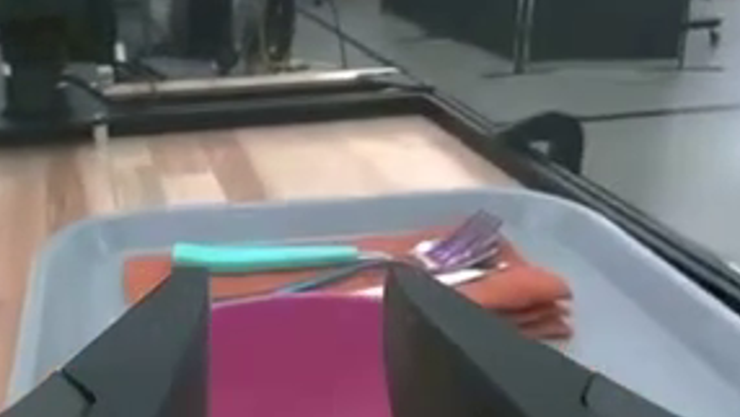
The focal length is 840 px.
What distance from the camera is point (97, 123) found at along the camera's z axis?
2.323ft

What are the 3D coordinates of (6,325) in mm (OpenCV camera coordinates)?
(-198, 64, 435)

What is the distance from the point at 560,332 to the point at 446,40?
448.9cm

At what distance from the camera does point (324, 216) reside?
0.571 metres

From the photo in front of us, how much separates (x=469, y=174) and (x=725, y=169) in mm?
2834

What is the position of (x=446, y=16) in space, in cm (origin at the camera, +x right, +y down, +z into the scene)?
(40.7, -107.7, 479.9)

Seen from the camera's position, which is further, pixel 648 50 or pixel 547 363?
pixel 648 50

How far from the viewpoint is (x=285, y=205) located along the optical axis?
0.570 metres

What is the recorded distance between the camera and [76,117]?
27.64 inches

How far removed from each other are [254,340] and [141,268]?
196mm

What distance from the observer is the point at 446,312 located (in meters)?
0.093

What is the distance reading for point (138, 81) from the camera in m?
0.817

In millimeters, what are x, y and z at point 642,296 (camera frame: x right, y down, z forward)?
(147, 48, 505)

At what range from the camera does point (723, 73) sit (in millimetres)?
4402

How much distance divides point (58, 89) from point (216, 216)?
0.263 m

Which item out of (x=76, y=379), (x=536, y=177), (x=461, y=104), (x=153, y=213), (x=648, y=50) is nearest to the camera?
(x=76, y=379)

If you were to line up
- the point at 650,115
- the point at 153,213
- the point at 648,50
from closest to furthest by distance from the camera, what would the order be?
1. the point at 153,213
2. the point at 650,115
3. the point at 648,50

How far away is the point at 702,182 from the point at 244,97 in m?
2.619

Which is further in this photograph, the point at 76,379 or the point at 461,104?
the point at 461,104

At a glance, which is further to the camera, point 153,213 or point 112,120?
point 112,120

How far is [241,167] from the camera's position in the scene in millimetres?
676

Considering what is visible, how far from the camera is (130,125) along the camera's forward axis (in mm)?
729

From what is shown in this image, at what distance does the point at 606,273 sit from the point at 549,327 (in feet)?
0.275
